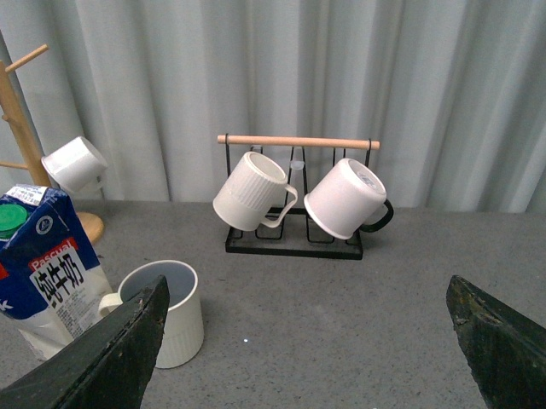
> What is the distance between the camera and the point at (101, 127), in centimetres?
64cm
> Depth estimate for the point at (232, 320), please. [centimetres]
44cm
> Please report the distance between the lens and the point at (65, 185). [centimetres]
53cm
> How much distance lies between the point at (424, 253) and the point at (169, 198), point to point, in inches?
20in
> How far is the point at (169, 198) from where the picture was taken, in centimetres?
72cm
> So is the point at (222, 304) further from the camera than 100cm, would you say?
Nope
